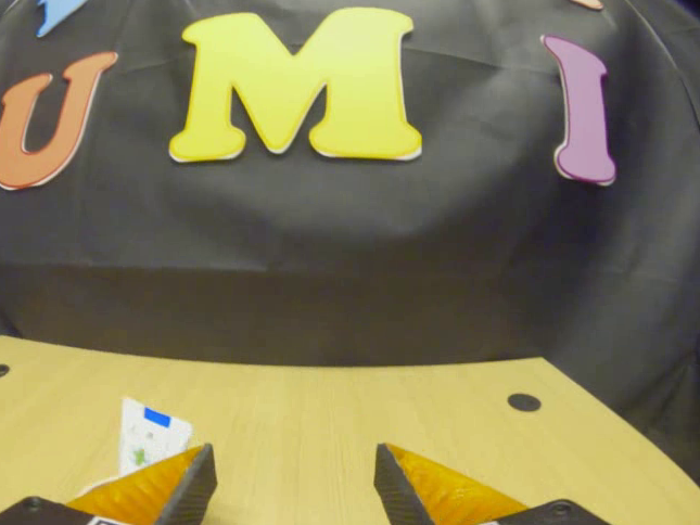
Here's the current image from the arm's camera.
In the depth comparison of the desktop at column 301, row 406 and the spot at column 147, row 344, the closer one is the desktop at column 301, row 406.
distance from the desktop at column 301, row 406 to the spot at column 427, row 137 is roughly four hundred sixty-one millimetres
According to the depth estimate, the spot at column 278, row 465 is two hundred ninety-five millimetres from the camera.
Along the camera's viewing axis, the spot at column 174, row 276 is four hundred seventy-two millimetres out.
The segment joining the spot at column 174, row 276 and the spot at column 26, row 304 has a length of three hundred seventy-four millimetres.
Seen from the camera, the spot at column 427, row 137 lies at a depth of four hundred seventy-two millimetres.
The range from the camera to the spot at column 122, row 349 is four hundred ninety-four millimetres.
